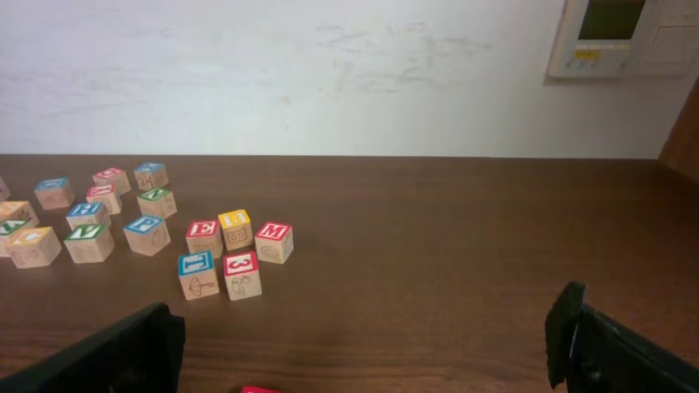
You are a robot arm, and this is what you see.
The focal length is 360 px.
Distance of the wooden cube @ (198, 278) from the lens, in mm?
~323 mm
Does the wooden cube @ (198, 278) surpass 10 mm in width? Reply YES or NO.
YES
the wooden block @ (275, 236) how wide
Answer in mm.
~37 mm
